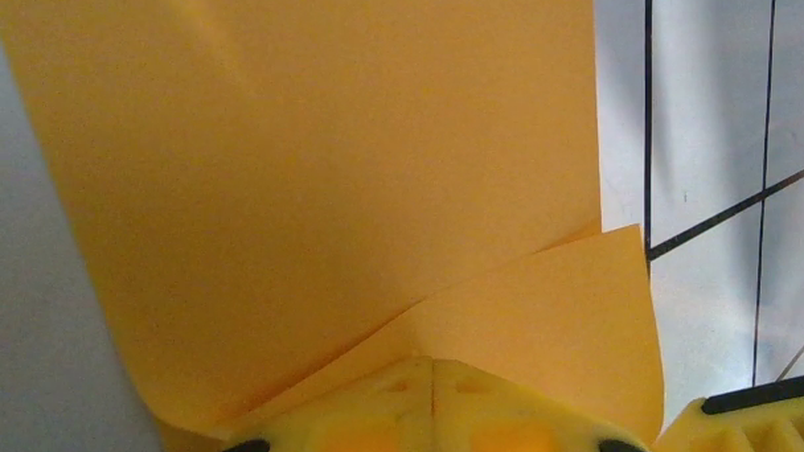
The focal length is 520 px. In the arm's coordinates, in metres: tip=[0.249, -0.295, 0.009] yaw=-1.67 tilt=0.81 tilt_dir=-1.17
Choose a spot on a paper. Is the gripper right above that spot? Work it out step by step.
Paper: at (331, 113)
Where the gripper would land: (421, 381)
Offset right in the image ≈ -0.019 m
Offset up in the image ≈ 0.048 m
Image right, in the arm's axes = (cos(yaw), sin(yaw)) = (cos(-1.67), sin(-1.67)) = (-0.099, -0.995)
Image up, in the arm's axes = (-sin(yaw), cos(yaw)) = (0.995, -0.099)
Move = offset right × image right + offset up × image up = -0.019 × (-0.099, -0.995) + 0.048 × (0.995, -0.099) = (0.050, 0.014) m
Goal = tip + move = (0.249, -0.295) + (0.050, 0.014) = (0.299, -0.281) m
Length of the move = √(0.050² + 0.014²) = 0.052 m
Lined up (within 0.02 m)? 0.052 ≥ 0.02, so no
